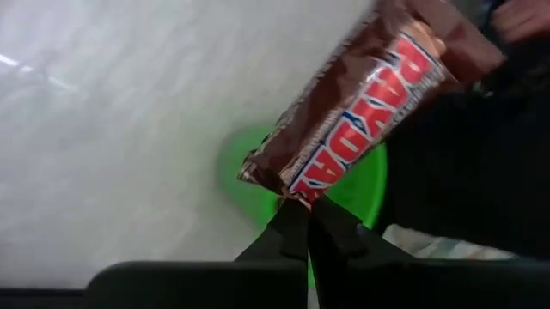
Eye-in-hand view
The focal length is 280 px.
In this image, the depth of the dark brown candy bar at pixel x=348, y=129 is roughly 3.3 in.
The camera's distance to the surface at x=266, y=124 is greater than its distance to the surface at x=302, y=175 by 10.7 in.
The camera sees the surface at x=39, y=114 at a depth of 8.4 in.
The surface at x=43, y=112 lies at roughly 8.5 in from the camera.
The distance separating the surface at x=43, y=112 and the dark brown candy bar at pixel x=348, y=129 is roughly 9.7 in.
Between the surface at x=302, y=175 and the surface at x=58, y=15, the distance is 9.6 in.
The depth of the surface at x=58, y=15 exceeds that of the surface at x=417, y=266 by 7.0 in.
The surface at x=417, y=266 and the surface at x=39, y=114 sit about 10.8 in from each other.
